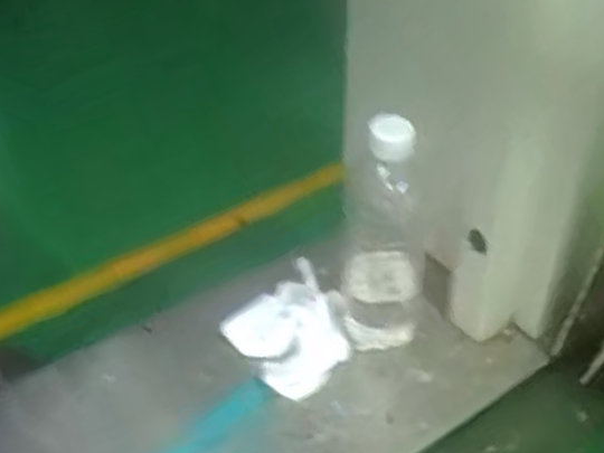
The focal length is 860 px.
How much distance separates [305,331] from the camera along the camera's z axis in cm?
70.4

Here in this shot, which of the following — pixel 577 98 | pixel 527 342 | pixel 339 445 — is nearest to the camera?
pixel 577 98

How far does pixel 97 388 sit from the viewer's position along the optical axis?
0.693 meters

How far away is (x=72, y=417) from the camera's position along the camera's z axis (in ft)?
2.207

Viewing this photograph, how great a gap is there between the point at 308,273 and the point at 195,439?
0.605 ft

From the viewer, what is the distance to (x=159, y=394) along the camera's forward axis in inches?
27.18

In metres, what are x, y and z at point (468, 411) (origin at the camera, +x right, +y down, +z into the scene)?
(0.132, 0.147, 0.675)

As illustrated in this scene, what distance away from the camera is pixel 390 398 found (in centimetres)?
67.0

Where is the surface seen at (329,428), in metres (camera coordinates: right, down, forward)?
(0.021, 0.153, 0.649)

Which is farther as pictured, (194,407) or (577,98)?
(194,407)

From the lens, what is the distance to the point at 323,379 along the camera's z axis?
0.694 meters

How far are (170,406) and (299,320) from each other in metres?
0.121

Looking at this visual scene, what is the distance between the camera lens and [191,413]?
0.672m

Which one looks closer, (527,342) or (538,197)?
(538,197)

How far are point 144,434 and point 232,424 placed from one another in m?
0.066

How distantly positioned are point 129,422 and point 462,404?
0.849 feet

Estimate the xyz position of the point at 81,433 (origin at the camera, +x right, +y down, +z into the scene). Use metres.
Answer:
(-0.164, 0.155, 0.663)

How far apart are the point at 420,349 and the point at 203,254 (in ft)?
3.751

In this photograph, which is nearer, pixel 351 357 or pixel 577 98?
pixel 577 98

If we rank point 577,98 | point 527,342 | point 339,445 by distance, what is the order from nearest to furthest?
1. point 577,98
2. point 339,445
3. point 527,342

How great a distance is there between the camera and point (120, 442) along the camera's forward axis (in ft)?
2.145

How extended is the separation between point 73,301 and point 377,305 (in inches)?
46.23

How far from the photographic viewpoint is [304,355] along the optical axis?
2.292 ft
